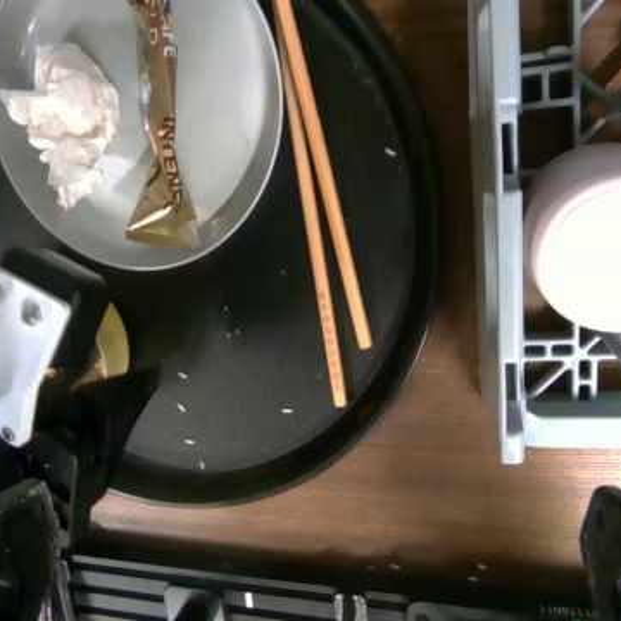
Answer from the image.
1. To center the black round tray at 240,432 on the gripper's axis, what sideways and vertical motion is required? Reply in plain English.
To line the gripper up with the black round tray at 240,432 in its own frame, it should move 4.8 centimeters to the left and 15.7 centimeters down.
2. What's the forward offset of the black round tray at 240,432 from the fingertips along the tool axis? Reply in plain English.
Only counting the approach direction, the black round tray at 240,432 is forward of the fingertip plane by 23.1 centimeters.
